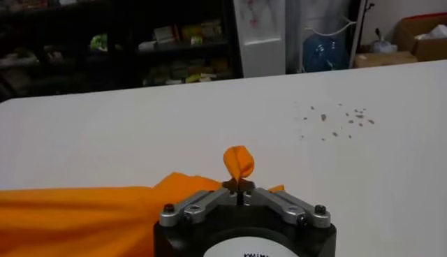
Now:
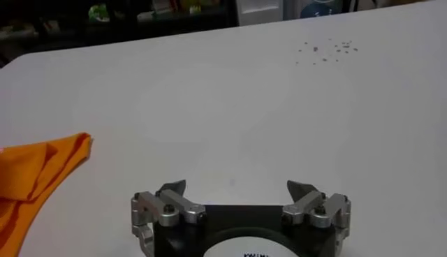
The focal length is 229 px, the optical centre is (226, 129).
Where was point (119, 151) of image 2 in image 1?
out of view
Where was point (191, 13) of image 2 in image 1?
[192, 44]
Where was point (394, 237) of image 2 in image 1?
out of view
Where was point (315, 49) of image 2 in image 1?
[323, 117]
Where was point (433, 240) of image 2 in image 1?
out of view
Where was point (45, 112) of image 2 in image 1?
[10, 183]
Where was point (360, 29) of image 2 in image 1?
[374, 92]
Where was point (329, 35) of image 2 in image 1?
[338, 98]
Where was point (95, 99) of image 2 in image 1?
[69, 169]
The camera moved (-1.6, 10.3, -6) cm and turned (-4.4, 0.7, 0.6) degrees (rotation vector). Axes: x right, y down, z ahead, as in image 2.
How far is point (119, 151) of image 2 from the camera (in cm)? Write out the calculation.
Match in image 1: out of view, so can't triangulate
Estimated depth ≈ 34.3 cm
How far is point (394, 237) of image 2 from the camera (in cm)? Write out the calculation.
Match in image 1: out of view, so can't triangulate
Estimated depth ≈ 20.6 cm
